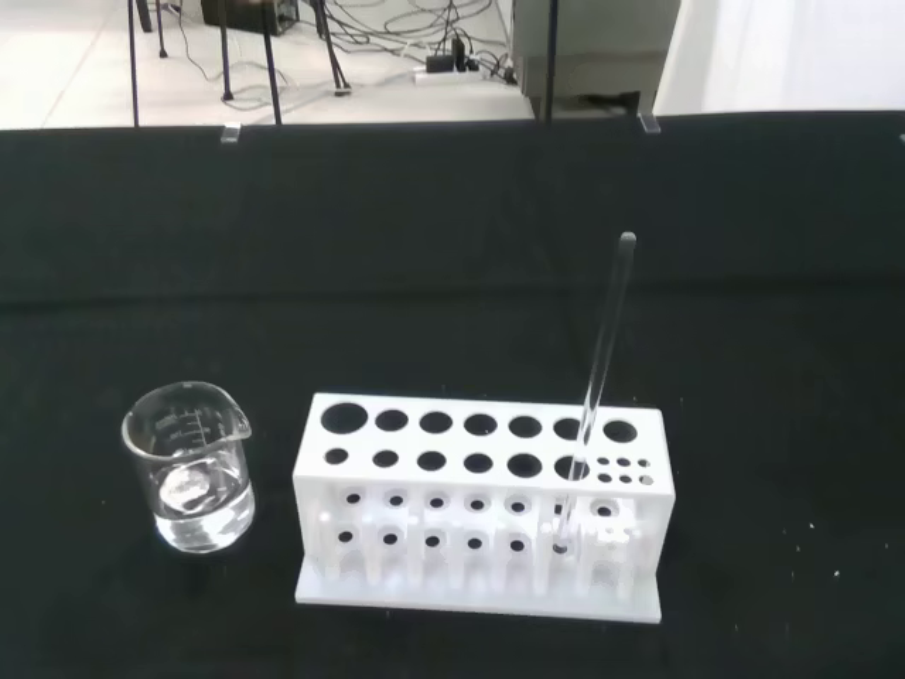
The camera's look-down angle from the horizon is 41 deg.
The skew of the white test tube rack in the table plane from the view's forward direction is 87 deg.
